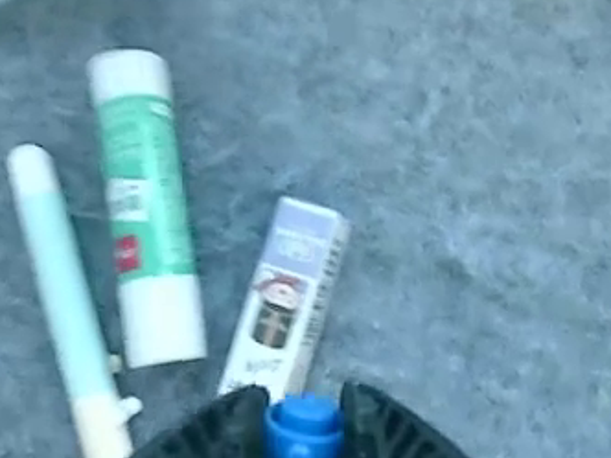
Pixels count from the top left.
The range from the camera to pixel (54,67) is 9.6 inches.
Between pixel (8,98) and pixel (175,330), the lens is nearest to pixel (175,330).
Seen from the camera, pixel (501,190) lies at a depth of 8.2 inches.
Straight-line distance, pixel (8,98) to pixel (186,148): 2.2 inches.
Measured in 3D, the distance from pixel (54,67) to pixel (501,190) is 5.2 inches.
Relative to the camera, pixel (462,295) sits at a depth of 8.2 inches.
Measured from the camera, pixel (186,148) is 9.1 inches away.
